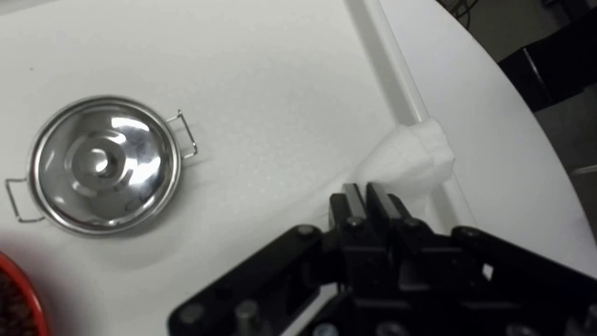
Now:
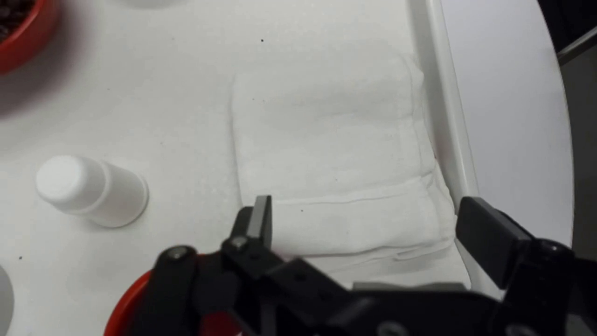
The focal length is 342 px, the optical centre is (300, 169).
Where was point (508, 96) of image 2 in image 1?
[534, 236]
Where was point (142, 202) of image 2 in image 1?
out of view
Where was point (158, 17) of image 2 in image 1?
[161, 273]
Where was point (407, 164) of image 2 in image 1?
out of view
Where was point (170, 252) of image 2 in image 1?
on the gripper
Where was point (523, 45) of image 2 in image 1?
[533, 172]
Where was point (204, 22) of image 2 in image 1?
[213, 261]
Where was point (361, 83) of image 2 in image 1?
hidden
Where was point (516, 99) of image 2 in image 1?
[542, 236]
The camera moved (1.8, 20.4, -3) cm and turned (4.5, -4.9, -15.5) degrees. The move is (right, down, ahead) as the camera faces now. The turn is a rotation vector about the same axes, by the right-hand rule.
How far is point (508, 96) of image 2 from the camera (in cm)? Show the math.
Match in image 1: (534, 236)
Lens distortion: small
Without the rotation = (534, 236) rotated by (-4.5, 4.9, 15.5) degrees = (553, 340)
Shift in y = 340 - 96 = 244 px
Pixels from centre = 340 - 169 = 171 px
Depth = (focal length * move down - pixels from centre * move ahead) / shift = (342 * 20.4 - 171 * (-3)) / 244 = (6976.8 - (-513)) / 244 = 7489.8 / 244 = 30.7 cm
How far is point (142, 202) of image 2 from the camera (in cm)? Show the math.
Match in image 1: out of view, so can't triangulate
Depth by eye ~ 25.4 cm
